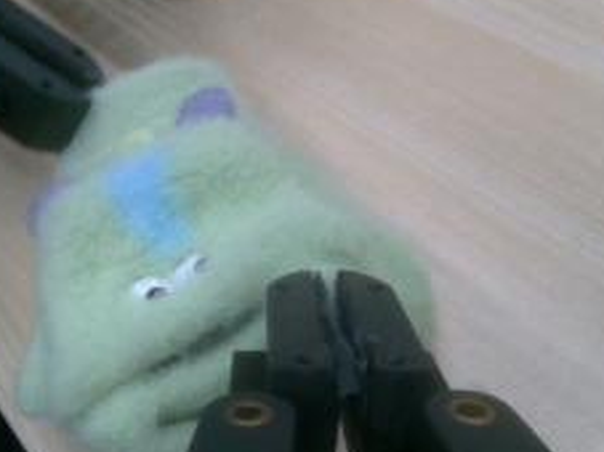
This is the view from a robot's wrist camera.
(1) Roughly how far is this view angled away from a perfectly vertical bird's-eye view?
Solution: 33°
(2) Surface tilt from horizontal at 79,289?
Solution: 7°
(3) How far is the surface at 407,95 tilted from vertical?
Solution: 90°
